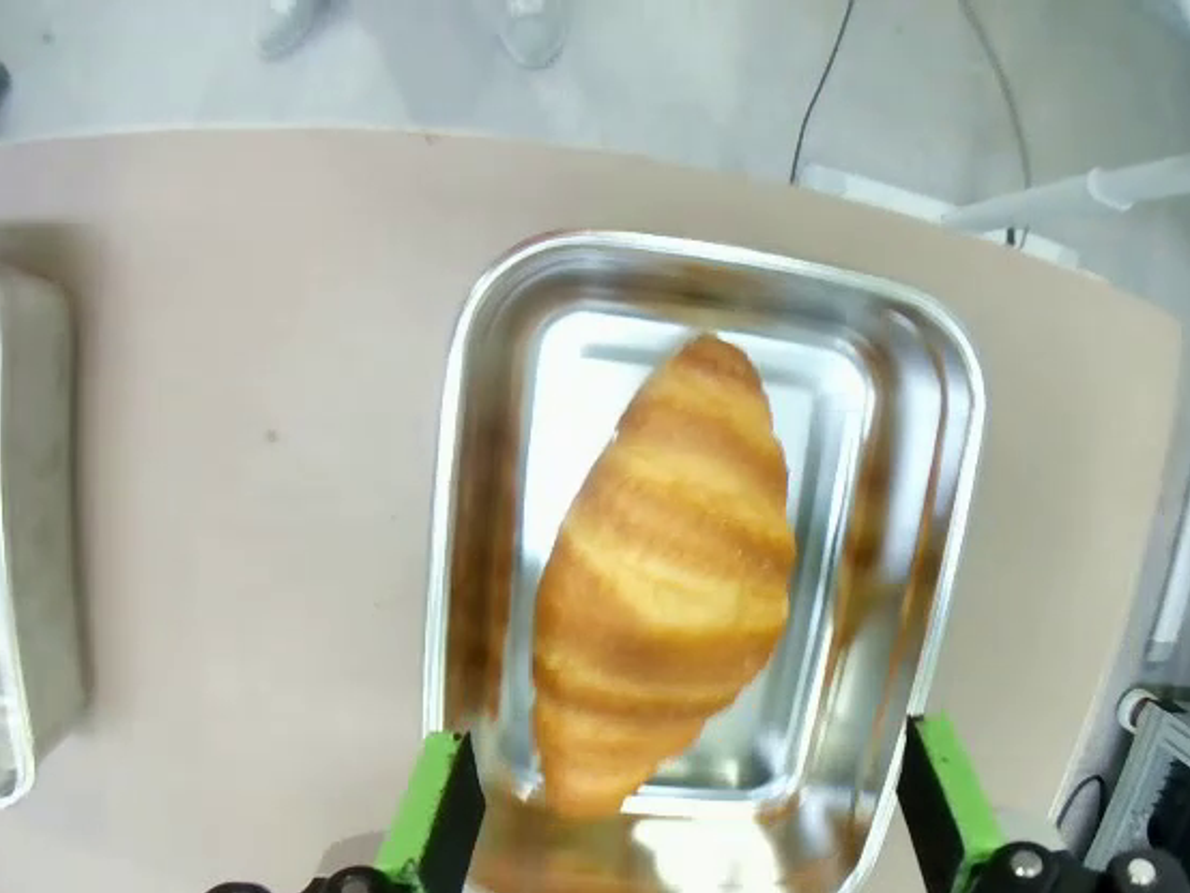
If the container at (757, 831) and the bread were both measured, the longer would be the container.
Seen from the camera, the offset of the bread at (660, 606) from the container at (757, 831) is 34 mm left, 83 mm up and 58 mm back.
